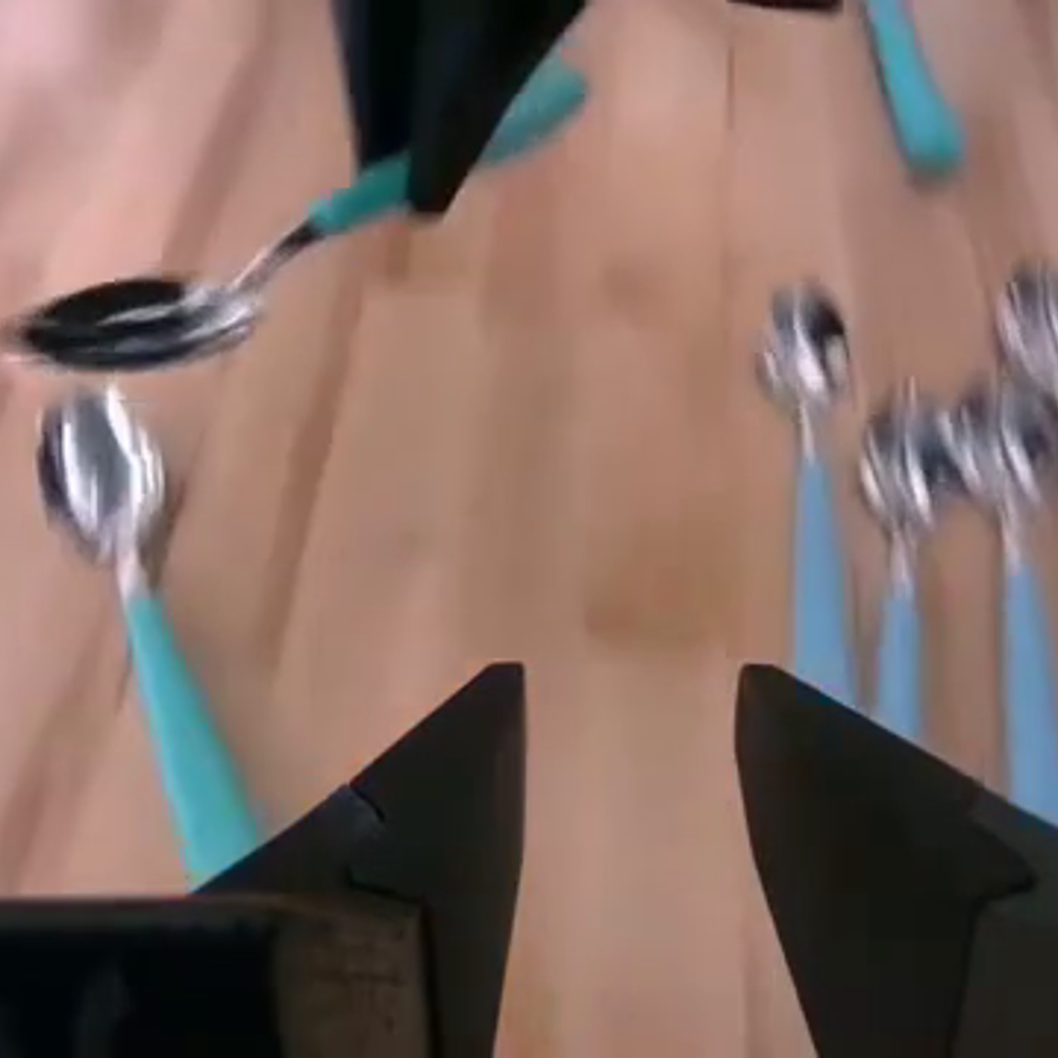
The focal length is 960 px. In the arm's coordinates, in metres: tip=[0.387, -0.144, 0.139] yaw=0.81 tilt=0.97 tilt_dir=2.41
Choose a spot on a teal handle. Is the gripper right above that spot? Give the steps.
Teal handle: at (216, 818)
Where the gripper would land: (611, 969)
Error right in the image ≈ -0.101 m
Error up in the image ≈ 0.035 m
Image right, in the arm's axes = (cos(yaw), sin(yaw)) = (cos(0.81), sin(0.81)) = (0.689, 0.724)
Image up, in the arm's axes = (-sin(yaw), cos(yaw)) = (-0.724, 0.689)
Move = error right × image right + error up × image up = -0.101 × (0.689, 0.724) + 0.035 × (-0.724, 0.689) = (-0.095, -0.049) m
New position = tip + move = (0.387, -0.144) + (-0.095, -0.049) = (0.292, -0.193) m
Length of the move = √((-0.095)² + (-0.049)²) = 0.107 m
Lined up (within 0.02 m)? 0.107 ≥ 0.02, so no
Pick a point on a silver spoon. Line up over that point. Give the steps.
Silver spoon: at (98, 456)
Where the gripper would land: (611, 969)
Error right in the image ≈ -0.160 m
Error up in the image ≈ 0.150 m
Image right, in the arm's axes = (cos(yaw), sin(yaw)) = (cos(0.81), sin(0.81)) = (0.689, 0.724)
Image up, in the arm's axes = (-sin(yaw), cos(yaw)) = (-0.724, 0.689)
Move = error right × image right + error up × image up = -0.160 × (0.689, 0.724) + 0.150 × (-0.724, 0.689) = (-0.219, -0.012) m
New position = tip + move = (0.387, -0.144) + (-0.219, -0.012) = (0.168, -0.156) m
Length of the move = √((-0.219)² + (-0.012)²) = 0.219 m
Already lined up (within 0.02 m)? 0.219 ≥ 0.02, so no
